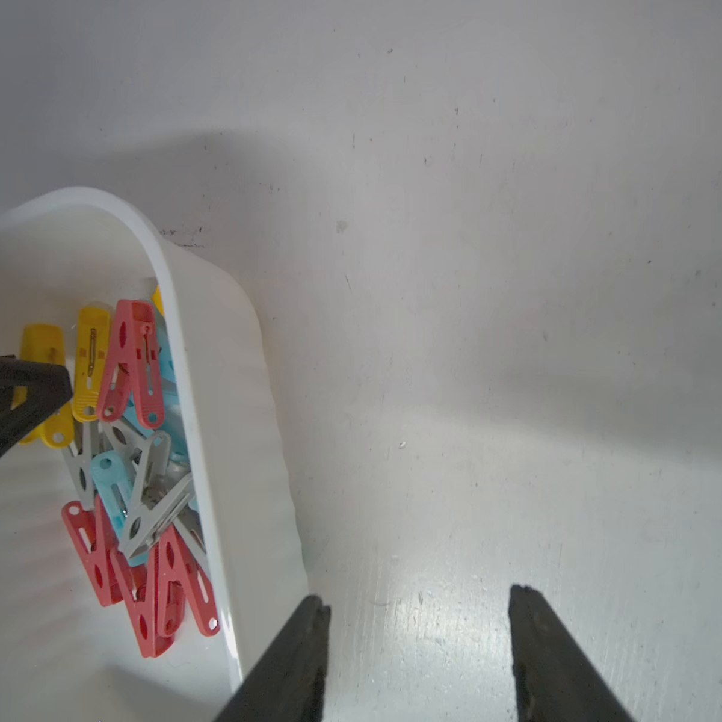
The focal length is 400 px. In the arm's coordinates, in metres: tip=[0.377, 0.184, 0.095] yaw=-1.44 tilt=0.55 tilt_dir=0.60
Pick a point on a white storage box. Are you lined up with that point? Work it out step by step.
White storage box: pixel (25, 650)
Where the gripper would land: (435, 503)
Gap right in the picture ≈ -0.188 m
Gap up in the picture ≈ -0.073 m
Picture right, in the arm's axes = (cos(yaw), sin(yaw)) = (cos(-1.44), sin(-1.44)) = (0.130, -0.991)
Picture up, in the arm's axes = (-sin(yaw), cos(yaw)) = (0.991, 0.130)
Move = gap right * picture right + gap up * picture up = -0.188 * (0.130, -0.991) + (-0.073) * (0.991, 0.130) = (-0.097, 0.177) m
Target = tip + move = (0.377, 0.184) + (-0.097, 0.177) = (0.280, 0.361) m
Distance to move = sqrt((-0.097)^2 + 0.177^2) = 0.202 m
Lined up (within 0.02 m)? 0.202 >= 0.02, so no
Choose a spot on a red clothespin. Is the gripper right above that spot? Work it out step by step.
Red clothespin: pixel (133, 347)
Where the gripper would land: (435, 503)
Gap right in the picture ≈ -0.135 m
Gap up in the picture ≈ 0.060 m
Picture right, in the arm's axes = (cos(yaw), sin(yaw)) = (cos(-1.44), sin(-1.44)) = (0.130, -0.991)
Picture up, in the arm's axes = (-sin(yaw), cos(yaw)) = (0.991, 0.130)
Move = gap right * picture right + gap up * picture up = -0.135 * (0.130, -0.991) + 0.060 * (0.991, 0.130) = (0.042, 0.142) m
Target = tip + move = (0.377, 0.184) + (0.042, 0.142) = (0.419, 0.326) m
Distance to move = sqrt(0.042^2 + 0.142^2) = 0.148 m
Lined up (within 0.02 m)? 0.148 >= 0.02, so no
